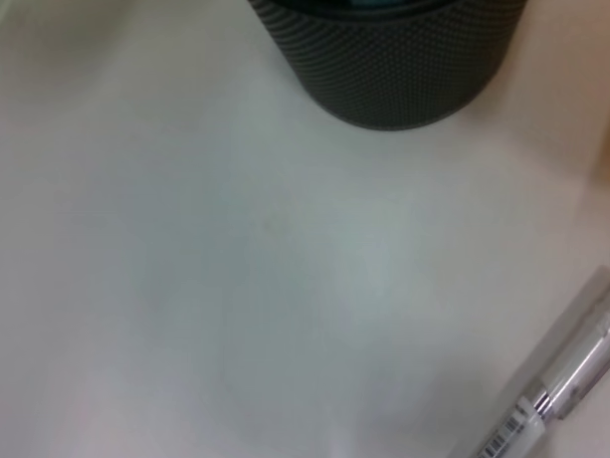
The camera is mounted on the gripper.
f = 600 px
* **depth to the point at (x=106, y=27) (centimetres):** 24
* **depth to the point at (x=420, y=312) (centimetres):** 21
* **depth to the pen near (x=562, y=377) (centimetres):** 20
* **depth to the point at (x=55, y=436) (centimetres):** 23
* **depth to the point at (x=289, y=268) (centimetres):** 22
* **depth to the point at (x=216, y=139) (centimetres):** 22
